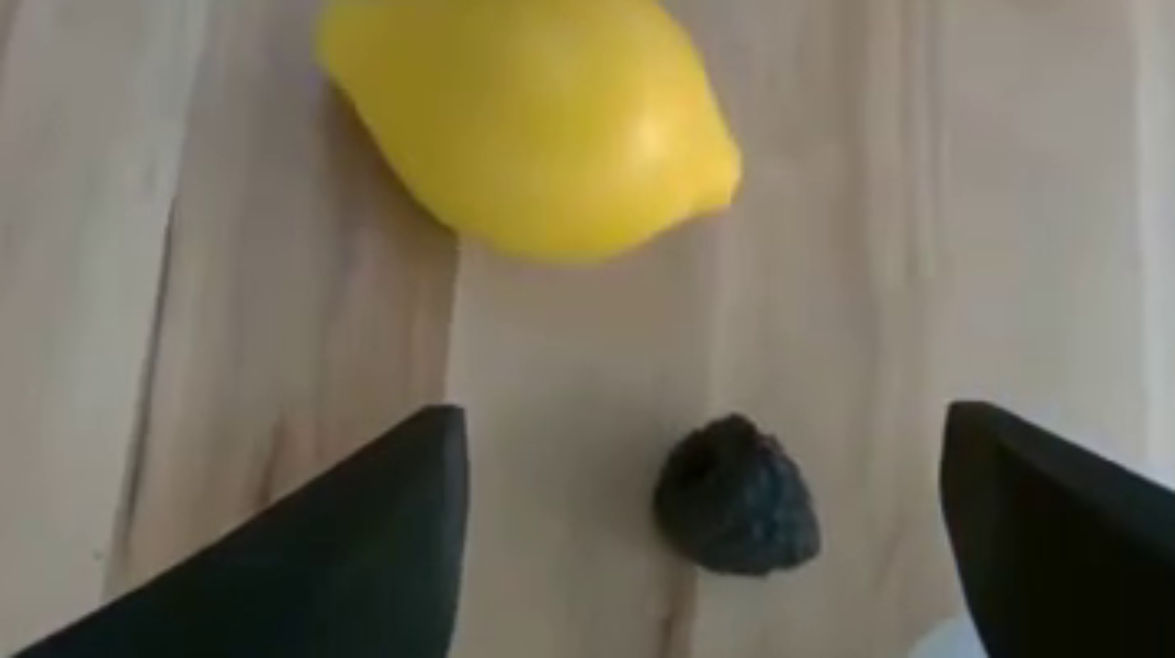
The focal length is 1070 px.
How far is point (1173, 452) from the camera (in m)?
0.20
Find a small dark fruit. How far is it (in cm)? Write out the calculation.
Position in the image: (732, 498)
Endpoints: (695, 433), (766, 574)
Size in the image = √((766 - 695)² + (574 - 433)²) = 158 px
Actual size ≈ 2.4 cm
Depth = focal length · actual size / size in the image = 1070 · 2.4 / 158 = 16.3 cm
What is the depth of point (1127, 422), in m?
0.20
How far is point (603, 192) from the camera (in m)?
0.15
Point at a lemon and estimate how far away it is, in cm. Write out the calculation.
Position in the image: (528, 103)
Endpoints: (387, 162), (689, 39)
Size in the image = √((689 - 387)² + (162 - 39)²) = 326 px
Actual size ≈ 4.6 cm
Depth = focal length · actual size / size in the image = 1070 · 4.6 / 326 = 15.1 cm
